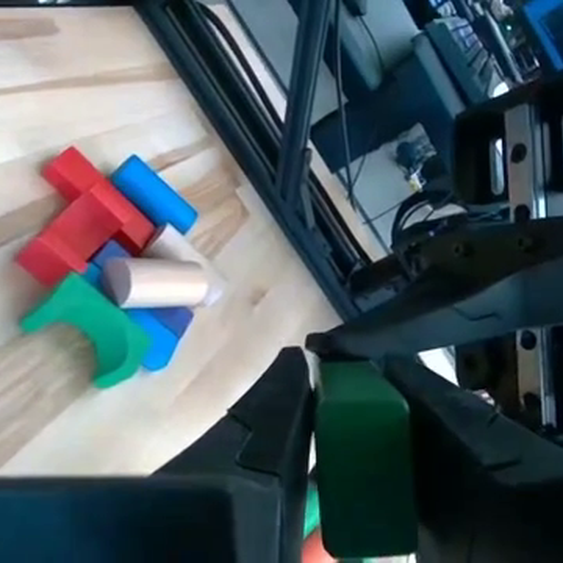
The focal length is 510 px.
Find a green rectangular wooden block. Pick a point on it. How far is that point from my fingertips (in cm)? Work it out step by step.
Where the fingertips would meet: at (351, 368), depth ~ 10.9 cm
Green rectangular wooden block: at (362, 408), depth ~ 7.7 cm
Ahead = object depth - fingertip depth = 7.7 - 10.9 = -3.2 cm
Right of the fingertips ~ -0.1 cm
Down from the fingertips ~ 0.1 cm
Total distance = sqrt(ahead**2 + right**2 + down**2) = sqrt((-3.2)**2 + (-0.1)**2 + 0.1**2) = 3.2 cm
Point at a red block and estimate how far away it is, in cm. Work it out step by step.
Pixel: (69, 172)
Edges: (56, 158), (87, 189)
Apparent size = sqrt((87 - 56)**2 + (189 - 158)**2) = 44 px
Physical size ~ 2.7 cm
Distance from the camera = focal length * physical size / apparent size = 510 * 2.7 / 44 = 31.3 cm
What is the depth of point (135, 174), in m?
0.340
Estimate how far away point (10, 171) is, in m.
0.300
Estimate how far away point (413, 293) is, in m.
0.152
